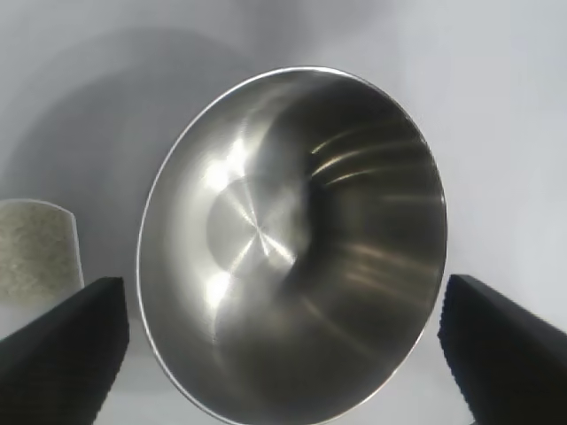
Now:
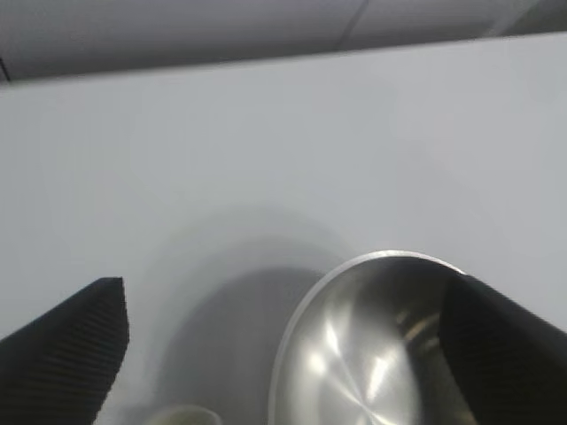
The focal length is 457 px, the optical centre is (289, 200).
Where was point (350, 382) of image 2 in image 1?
[248, 203]
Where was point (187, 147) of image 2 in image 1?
out of view
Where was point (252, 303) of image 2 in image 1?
[149, 97]
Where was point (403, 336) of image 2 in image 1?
[314, 166]
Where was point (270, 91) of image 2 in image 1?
out of view
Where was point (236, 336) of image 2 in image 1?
[122, 131]
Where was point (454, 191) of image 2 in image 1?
[408, 20]
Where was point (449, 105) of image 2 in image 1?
out of view
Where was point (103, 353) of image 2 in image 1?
on the gripper
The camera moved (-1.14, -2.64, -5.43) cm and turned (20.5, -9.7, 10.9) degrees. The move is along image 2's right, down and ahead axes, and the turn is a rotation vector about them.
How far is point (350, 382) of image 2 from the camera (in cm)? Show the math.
In image 1: (248, 203)
Lens distortion: small
With the camera's turn undone = (248, 203) rotated by (-20.5, 9.7, -10.9) degrees = (344, 374)
Disparity in y = 374 - 382 = -8 px, too small to triangulate
Estimated depth ≈ 38.2 cm
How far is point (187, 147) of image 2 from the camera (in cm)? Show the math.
In image 1: out of view, so can't triangulate
Estimated depth ≈ 40.9 cm
